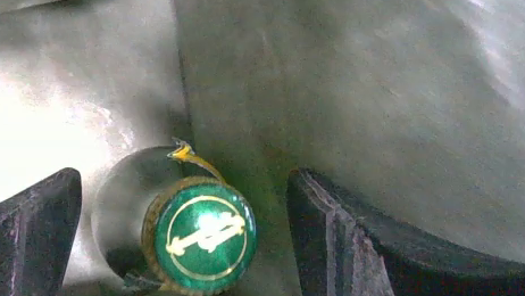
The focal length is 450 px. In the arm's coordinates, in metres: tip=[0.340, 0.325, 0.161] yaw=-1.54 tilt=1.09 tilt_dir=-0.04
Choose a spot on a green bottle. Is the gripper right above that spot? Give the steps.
Green bottle: pixel (174, 229)
Spot straight below the gripper: (159, 196)
Offset right in the picture ≈ -0.007 m (as if seen from straight overhead; perspective puts the point's pixel right of the landing spot)
Offset up in the picture ≈ -0.017 m
Picture right, in the arm's axes = (cos(yaw), sin(yaw)) = (cos(-1.54), sin(-1.54)) = (0.031, -1.000)
Picture up, in the arm's axes = (-sin(yaw), cos(yaw)) = (1.000, 0.031)
Move = offset right × picture right + offset up × picture up = -0.007 × (0.031, -1.000) + (-0.017) × (1.000, 0.031) = (-0.017, 0.006) m
Goal = tip + move = (0.340, 0.325) + (-0.017, 0.006) = (0.323, 0.331) m
Length of the move = √((-0.017)² + 0.006²) = 0.018 m
Lined up (within 0.02 m)? 0.018 < 0.02, so yes
